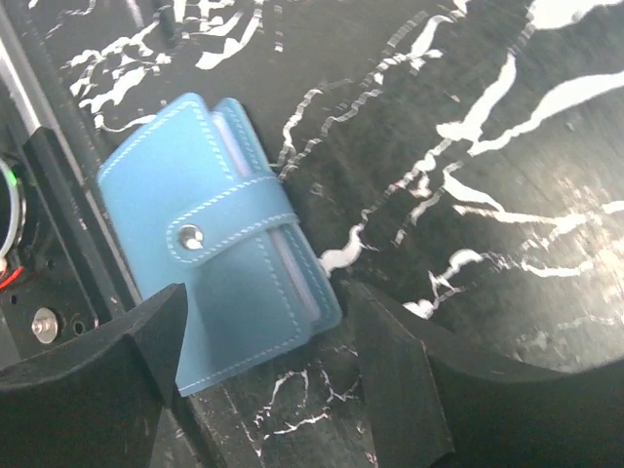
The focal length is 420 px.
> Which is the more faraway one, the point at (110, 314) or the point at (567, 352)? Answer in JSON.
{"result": "point at (110, 314)"}
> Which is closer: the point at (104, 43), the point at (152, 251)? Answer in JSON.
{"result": "point at (152, 251)"}
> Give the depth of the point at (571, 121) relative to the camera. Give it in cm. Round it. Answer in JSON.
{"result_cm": 14}
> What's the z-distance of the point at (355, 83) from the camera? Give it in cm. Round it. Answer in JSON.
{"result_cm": 16}
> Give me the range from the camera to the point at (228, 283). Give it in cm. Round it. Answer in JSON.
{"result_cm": 15}
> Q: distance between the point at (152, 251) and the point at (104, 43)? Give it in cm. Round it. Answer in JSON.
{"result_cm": 12}
